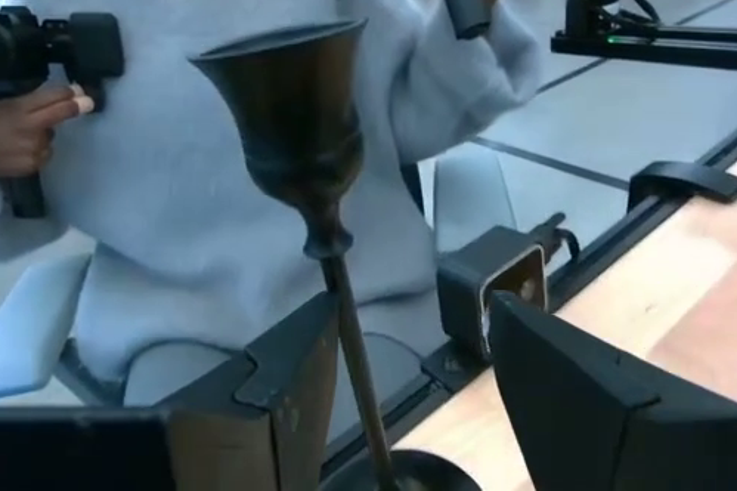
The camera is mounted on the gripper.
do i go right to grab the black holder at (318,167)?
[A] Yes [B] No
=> B
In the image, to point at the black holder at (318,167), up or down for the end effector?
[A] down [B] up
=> B
